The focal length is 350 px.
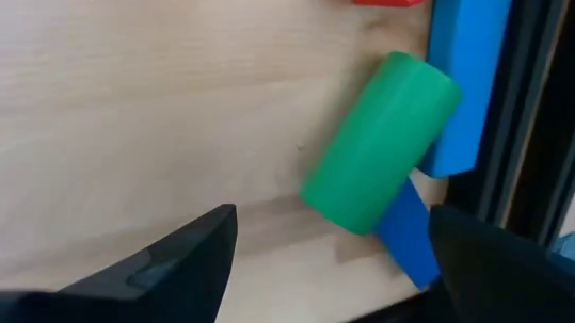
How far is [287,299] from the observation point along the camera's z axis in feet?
0.576

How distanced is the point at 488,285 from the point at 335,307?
12.6cm

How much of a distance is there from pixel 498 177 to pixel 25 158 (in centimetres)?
18.9

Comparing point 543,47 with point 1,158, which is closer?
point 1,158

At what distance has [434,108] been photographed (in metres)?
0.115

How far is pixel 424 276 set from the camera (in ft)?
0.600

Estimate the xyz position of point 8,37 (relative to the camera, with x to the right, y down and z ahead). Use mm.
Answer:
(-72, -32, 92)

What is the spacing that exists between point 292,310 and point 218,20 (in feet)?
0.473

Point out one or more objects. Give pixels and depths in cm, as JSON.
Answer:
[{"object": "green cylinder", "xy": [380, 142], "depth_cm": 11.8}, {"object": "black frame rail", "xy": [544, 107], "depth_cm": 16.4}, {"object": "blue bar", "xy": [466, 75], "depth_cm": 13.0}]

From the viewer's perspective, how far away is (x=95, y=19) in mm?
97

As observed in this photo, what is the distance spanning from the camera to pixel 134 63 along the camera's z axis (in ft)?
0.343

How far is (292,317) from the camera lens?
183 millimetres

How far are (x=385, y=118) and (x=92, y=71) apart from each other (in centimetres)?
9.1

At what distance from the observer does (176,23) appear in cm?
10.3

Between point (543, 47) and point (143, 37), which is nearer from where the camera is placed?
point (143, 37)

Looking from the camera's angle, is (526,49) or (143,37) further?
(526,49)

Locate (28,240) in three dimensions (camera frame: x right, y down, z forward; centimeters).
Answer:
(-8.5, 2.6, 11.8)

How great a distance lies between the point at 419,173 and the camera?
0.162 metres
